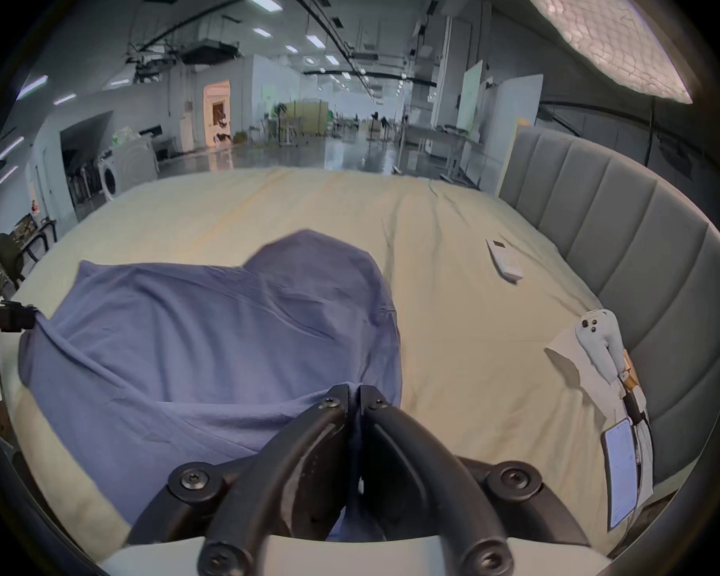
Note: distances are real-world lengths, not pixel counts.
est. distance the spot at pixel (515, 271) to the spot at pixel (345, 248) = 318 mm.
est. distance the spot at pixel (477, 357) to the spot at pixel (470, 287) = 128 mm.
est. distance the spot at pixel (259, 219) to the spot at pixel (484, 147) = 3626 mm.
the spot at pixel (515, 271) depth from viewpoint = 356 mm.
